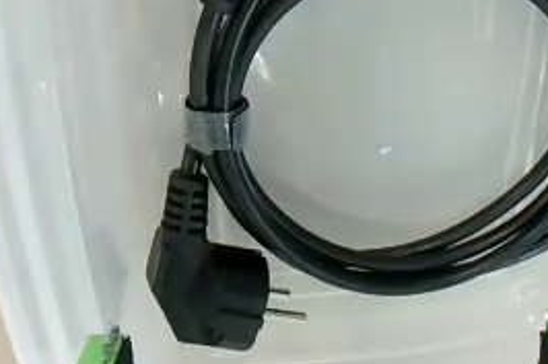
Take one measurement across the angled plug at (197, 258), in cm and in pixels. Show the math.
Physical size ≈ 4.0 cm
Opposite edges: (152, 250), (269, 273)
Size in the image = sqrt((269 - 152)^2 + (273 - 250)^2) = 119 px
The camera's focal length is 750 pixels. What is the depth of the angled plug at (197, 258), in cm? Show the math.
Depth = focal length * physical size / size in the image = 750 * 4.0 / 119 = 25.2 cm
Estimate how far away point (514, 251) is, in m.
0.271
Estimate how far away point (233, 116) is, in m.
0.221
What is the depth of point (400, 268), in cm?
26.7
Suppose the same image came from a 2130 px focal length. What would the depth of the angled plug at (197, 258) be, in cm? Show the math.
Depth = focal length * physical size / size in the image = 2130 * 4.0 / 119 = 71.6 cm
